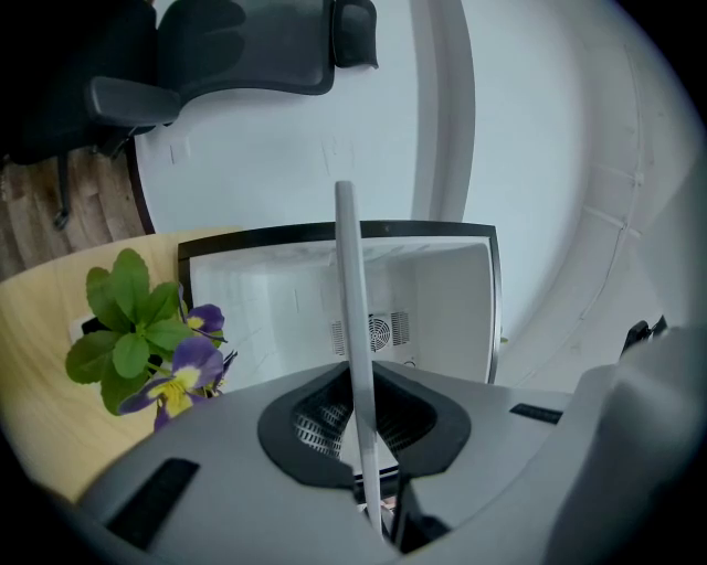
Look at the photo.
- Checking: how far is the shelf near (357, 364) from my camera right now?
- About 81 mm from the camera.
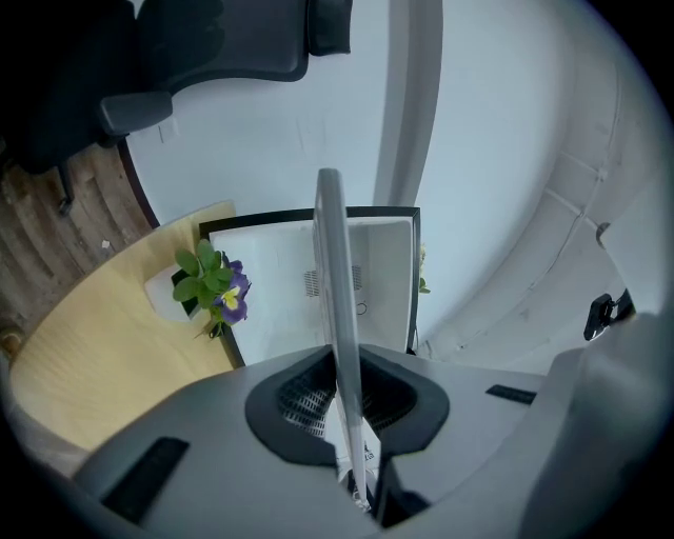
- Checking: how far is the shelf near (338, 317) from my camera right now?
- About 82 mm from the camera.
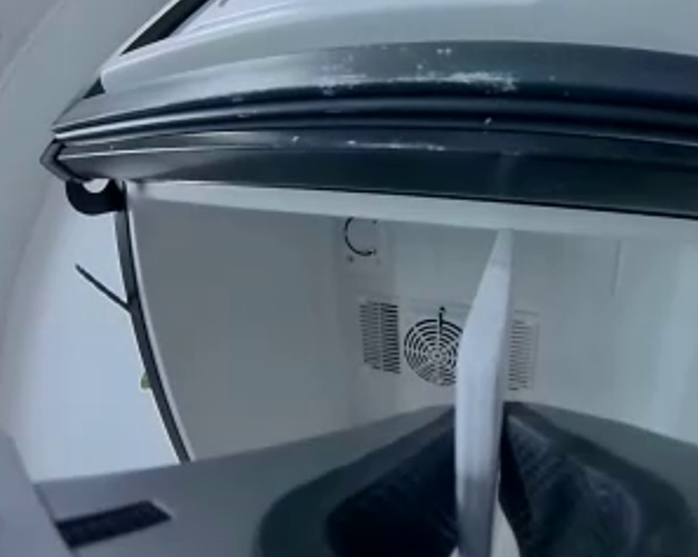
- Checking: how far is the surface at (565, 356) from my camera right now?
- About 314 mm from the camera.
